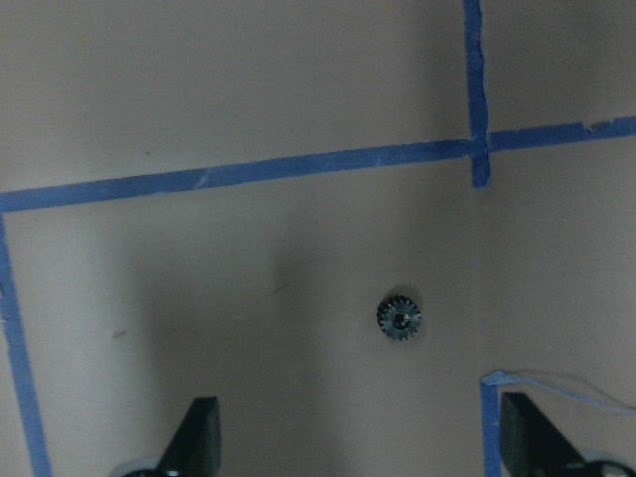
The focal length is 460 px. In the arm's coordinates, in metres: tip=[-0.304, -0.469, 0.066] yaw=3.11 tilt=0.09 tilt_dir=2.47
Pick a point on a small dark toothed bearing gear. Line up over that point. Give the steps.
Small dark toothed bearing gear: pixel (398, 312)
Where the gripper would land: (334, 331)
Offset right in the image ≈ 0.033 m
Offset up in the image ≈ 0.009 m
Image right, in the arm's axes = (cos(yaw), sin(yaw)) = (cos(3.11), sin(3.11)) = (-1.000, 0.032)
Image up, in the arm's axes = (-sin(yaw), cos(yaw)) = (-0.032, -1.000)
Move = offset right * image right + offset up * image up = 0.033 * (-1.000, 0.032) + 0.009 * (-0.032, -1.000) = (-0.033, -0.008) m
Goal = tip + move = (-0.304, -0.469) + (-0.033, -0.008) = (-0.337, -0.477) m
Distance to move = sqrt((-0.033)^2 + (-0.008)^2) = 0.034 m
Lined up already (within 0.02 m)? 0.034 >= 0.02, so no
